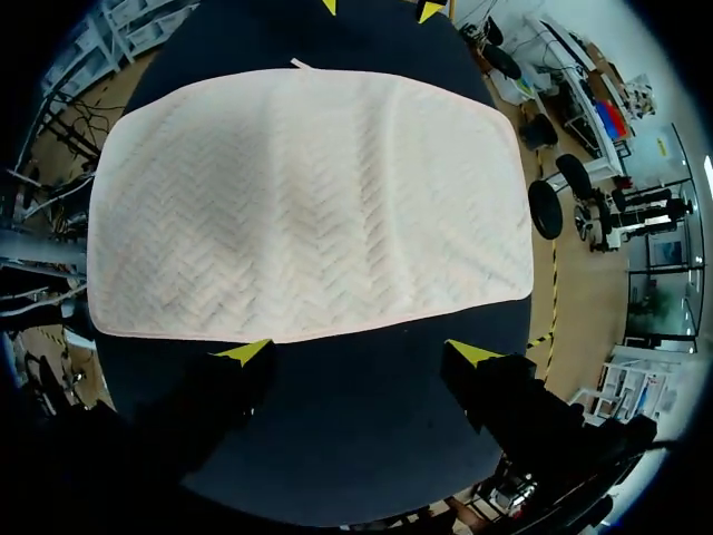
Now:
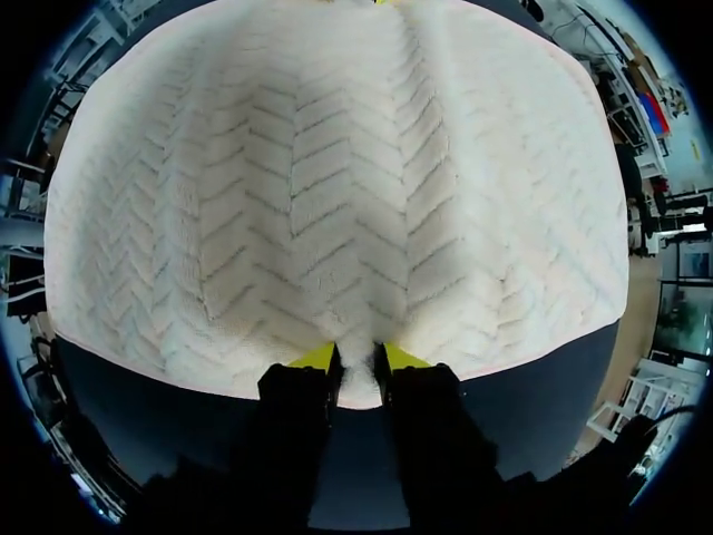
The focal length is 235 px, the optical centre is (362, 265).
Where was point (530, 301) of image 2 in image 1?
[435, 283]
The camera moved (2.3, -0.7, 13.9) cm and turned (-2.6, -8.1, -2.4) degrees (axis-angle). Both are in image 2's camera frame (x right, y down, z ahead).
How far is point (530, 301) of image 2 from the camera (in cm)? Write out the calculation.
Same point in image 1: (435, 283)
Lens distortion: too large to triangulate
Estimated depth ≈ 10.8 cm
